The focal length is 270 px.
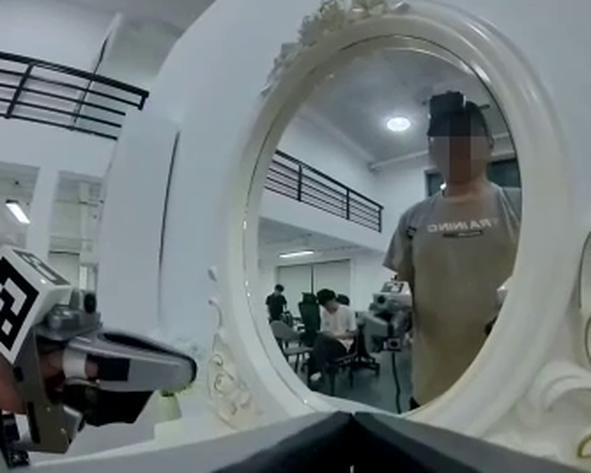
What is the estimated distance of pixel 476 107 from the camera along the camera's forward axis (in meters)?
0.250

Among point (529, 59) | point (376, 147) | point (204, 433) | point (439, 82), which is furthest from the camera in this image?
point (204, 433)

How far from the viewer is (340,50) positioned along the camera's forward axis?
43.9 centimetres

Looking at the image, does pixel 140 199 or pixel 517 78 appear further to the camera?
pixel 140 199

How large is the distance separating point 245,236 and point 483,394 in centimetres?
47.3

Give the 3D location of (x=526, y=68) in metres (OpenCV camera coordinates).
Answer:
(0.209, -0.176, 0.181)

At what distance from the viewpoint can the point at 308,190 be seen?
1.576 ft

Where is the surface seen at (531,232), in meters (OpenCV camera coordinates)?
(0.193, -0.010, 0.169)

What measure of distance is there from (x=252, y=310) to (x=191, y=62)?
135.3 cm

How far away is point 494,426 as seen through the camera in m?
0.151

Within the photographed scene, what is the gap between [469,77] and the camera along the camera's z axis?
0.257 m

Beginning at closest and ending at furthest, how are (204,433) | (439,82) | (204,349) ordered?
(439,82), (204,433), (204,349)

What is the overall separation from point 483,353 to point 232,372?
0.434 m

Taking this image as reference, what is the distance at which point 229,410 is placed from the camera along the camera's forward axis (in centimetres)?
47.0

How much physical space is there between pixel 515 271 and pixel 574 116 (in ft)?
0.513

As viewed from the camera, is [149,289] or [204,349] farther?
[149,289]

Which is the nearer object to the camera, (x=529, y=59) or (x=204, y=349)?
(x=529, y=59)

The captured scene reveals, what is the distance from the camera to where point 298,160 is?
1.657 ft

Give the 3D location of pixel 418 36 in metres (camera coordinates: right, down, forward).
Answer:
(0.153, -0.285, 0.308)

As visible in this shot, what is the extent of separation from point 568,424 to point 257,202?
0.571 meters

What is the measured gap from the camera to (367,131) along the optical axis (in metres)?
0.394

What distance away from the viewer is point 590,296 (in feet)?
0.401
